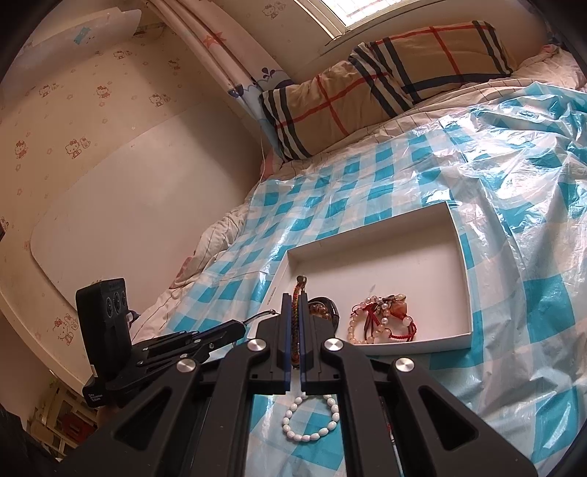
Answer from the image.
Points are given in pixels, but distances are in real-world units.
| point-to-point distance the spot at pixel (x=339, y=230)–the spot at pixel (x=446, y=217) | 0.22 m. |
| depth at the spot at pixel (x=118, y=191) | 0.70 m. |
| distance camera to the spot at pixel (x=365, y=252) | 0.33 m. |
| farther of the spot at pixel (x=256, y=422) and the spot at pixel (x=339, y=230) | The spot at pixel (x=339, y=230). |
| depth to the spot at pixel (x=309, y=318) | 0.10 m. |
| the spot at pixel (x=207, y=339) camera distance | 0.19 m. |
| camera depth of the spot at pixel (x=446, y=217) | 0.25 m. |
